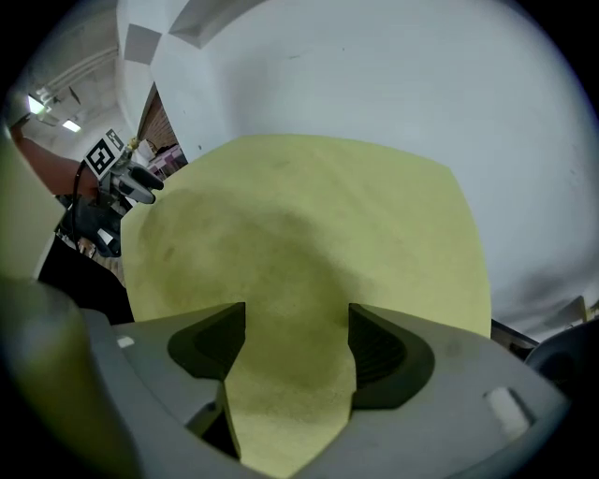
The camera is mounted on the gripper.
<question>What distance is the spot at pixel x=318, y=181 from the camera at in centimeters?</question>
<answer>22.9</answer>
<question>So how far is the spot at pixel x=333, y=145 from the spot at pixel x=417, y=221 in centimeters?</question>
<answer>29.9</answer>
<question>How far does the spot at pixel x=270, y=309 sit from the spot at pixel x=416, y=215 in centimeters?</question>
<answer>21.1</answer>
<question>How far is the spot at pixel x=362, y=211 from the spot at pixel x=399, y=132 in centimeters?</question>
<answer>37.9</answer>
<question>Given the spot at pixel x=333, y=145 and the spot at pixel x=417, y=221, return the one closer to the camera.</question>
<answer>spot at pixel x=417, y=221</answer>
<question>Does the spot at pixel x=399, y=132 or the spot at pixel x=362, y=211 sit farther from the camera?</question>
<answer>spot at pixel x=399, y=132</answer>
